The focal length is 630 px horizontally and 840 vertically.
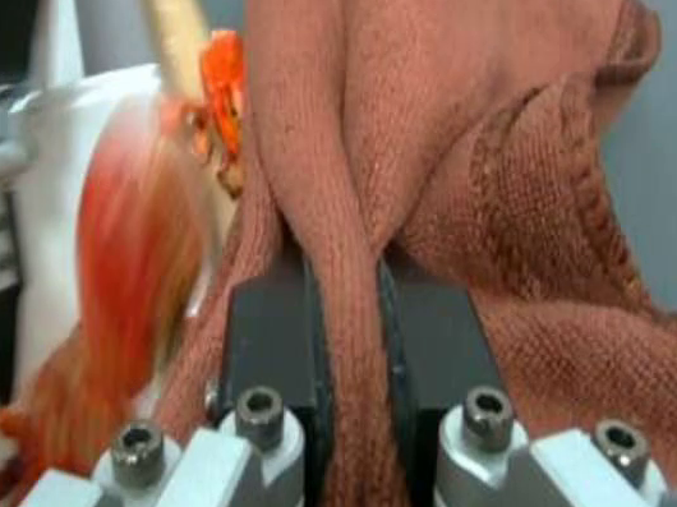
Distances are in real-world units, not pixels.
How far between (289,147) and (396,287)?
0.098 ft

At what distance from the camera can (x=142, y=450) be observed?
0.278 feet

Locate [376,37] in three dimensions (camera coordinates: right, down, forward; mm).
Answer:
(8, -35, 136)

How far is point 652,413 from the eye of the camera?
0.419 feet

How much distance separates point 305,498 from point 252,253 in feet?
0.14

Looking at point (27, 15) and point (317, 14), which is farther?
point (27, 15)

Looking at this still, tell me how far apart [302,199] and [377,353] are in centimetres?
2.7

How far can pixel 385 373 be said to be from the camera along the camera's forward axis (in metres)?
0.10

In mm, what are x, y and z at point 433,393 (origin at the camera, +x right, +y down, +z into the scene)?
(13, 15, 91)

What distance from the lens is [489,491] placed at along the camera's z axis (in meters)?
0.08

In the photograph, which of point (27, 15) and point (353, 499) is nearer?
point (353, 499)

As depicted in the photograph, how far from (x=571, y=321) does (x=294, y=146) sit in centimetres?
6.3

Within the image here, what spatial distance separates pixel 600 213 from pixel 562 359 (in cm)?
2.6

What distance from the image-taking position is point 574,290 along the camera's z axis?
0.459 feet

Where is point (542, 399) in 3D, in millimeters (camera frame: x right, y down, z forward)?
(41, 22, 131)

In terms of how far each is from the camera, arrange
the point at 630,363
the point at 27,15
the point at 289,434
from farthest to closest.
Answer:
the point at 27,15
the point at 630,363
the point at 289,434

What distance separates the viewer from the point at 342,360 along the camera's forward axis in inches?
4.04

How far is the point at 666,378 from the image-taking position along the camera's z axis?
128 mm

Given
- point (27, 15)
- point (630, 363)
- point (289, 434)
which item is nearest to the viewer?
point (289, 434)

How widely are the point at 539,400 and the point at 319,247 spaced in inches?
2.08

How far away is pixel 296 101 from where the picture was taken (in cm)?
12.5

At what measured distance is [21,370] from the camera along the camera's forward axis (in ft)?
0.77

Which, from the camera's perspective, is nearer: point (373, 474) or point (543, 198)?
point (373, 474)
